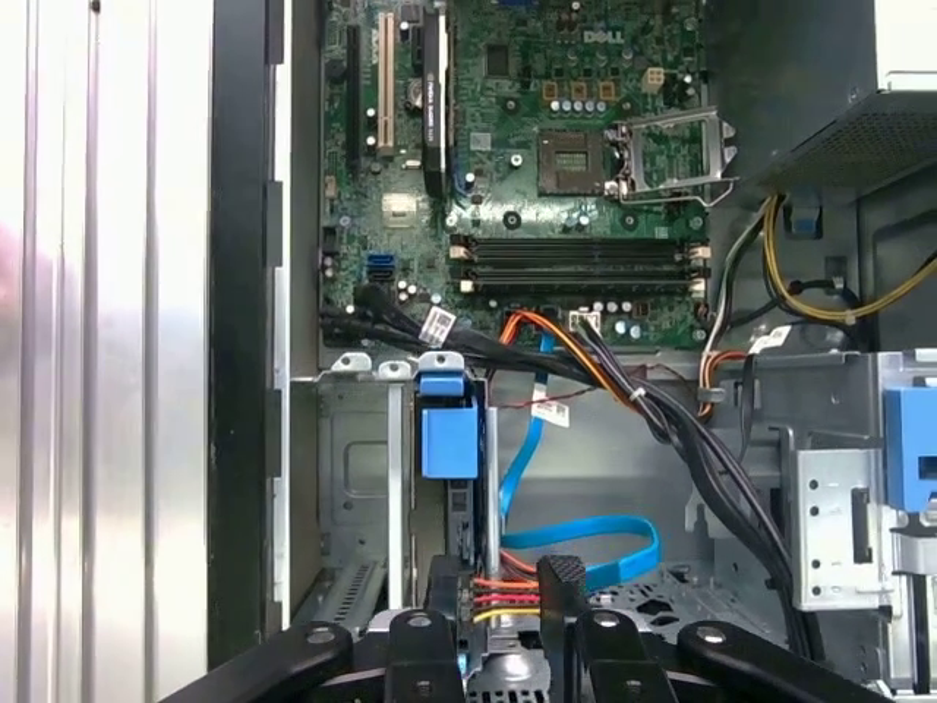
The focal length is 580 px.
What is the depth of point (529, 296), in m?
0.360
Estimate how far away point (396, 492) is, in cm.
22.3
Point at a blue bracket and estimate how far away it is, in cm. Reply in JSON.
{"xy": [909, 406], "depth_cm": 21.3}
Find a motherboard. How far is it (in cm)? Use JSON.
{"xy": [516, 142], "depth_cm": 37.0}
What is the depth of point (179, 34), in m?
0.388
